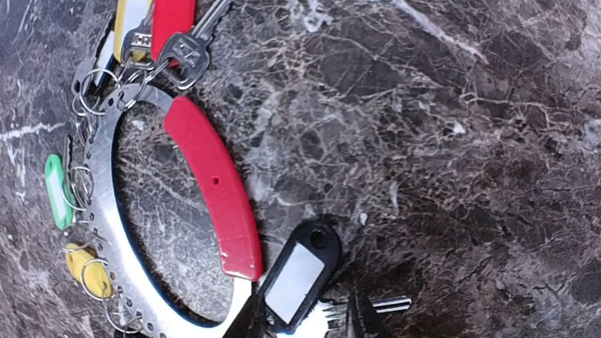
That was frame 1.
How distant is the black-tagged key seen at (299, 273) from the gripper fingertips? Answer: 0.022m
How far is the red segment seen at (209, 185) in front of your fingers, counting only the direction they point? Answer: 0.046m
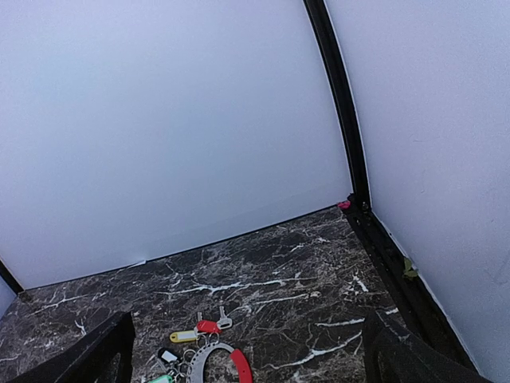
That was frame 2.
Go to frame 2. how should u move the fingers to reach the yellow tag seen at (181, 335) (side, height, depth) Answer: 0.107m left, 0.288m down and 0.190m forward
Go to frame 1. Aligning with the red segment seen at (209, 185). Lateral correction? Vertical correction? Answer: 0.038m left and 0.014m up
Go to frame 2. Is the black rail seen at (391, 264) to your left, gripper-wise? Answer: No
